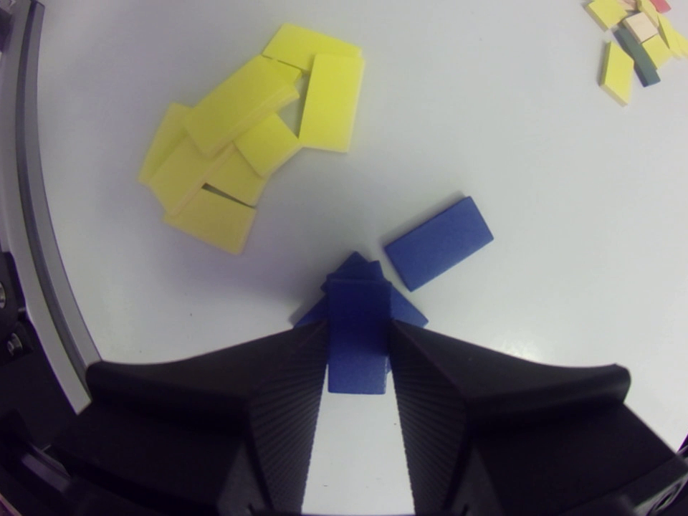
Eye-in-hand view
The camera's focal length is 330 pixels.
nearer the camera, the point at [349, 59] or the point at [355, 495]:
point at [349, 59]
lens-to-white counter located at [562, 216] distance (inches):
5.1
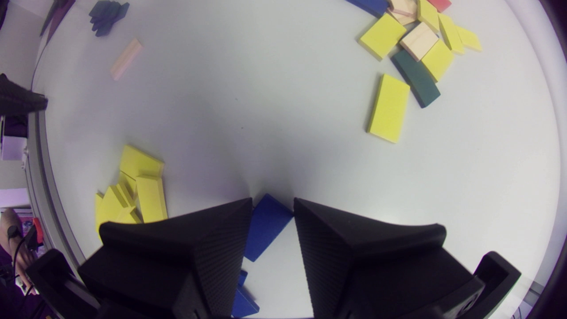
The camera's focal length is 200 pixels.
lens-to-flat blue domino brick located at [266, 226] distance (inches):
4.5
